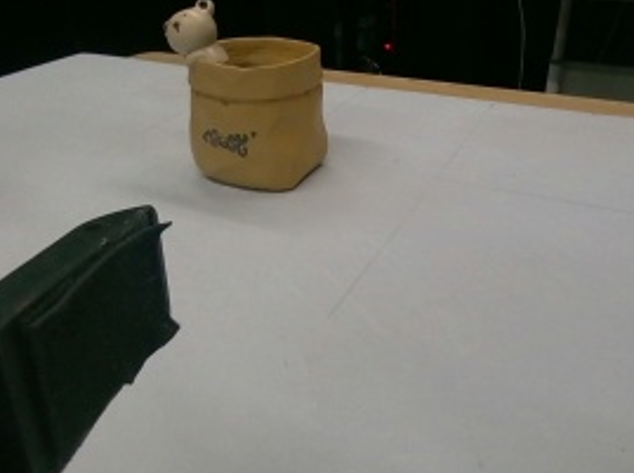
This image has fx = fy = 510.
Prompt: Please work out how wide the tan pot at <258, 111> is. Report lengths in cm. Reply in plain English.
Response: Around 7.6 cm, I'd say.

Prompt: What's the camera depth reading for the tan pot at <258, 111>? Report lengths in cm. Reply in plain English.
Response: Depth: 28.4 cm.

